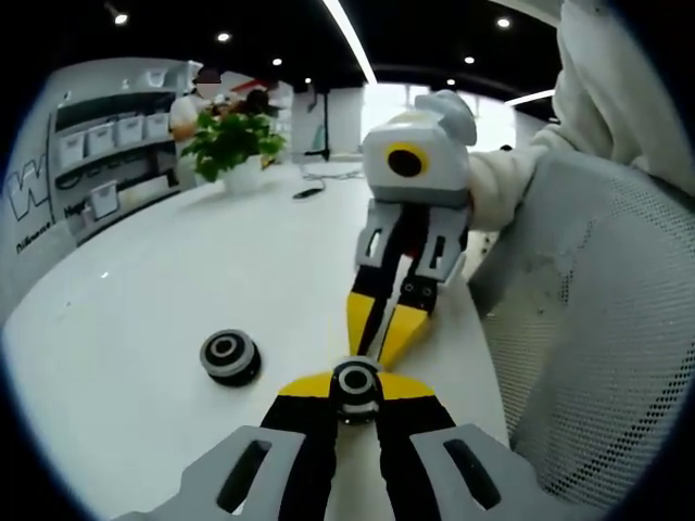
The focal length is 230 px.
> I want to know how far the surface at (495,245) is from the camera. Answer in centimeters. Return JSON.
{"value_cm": 23.2}
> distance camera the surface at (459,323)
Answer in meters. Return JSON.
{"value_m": 0.187}
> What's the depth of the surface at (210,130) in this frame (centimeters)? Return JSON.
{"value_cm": 55.8}
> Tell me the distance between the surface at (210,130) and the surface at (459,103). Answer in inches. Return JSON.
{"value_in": 30.8}
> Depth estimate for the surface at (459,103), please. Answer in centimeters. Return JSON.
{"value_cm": 11.4}
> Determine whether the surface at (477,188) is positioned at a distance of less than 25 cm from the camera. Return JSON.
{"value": true}
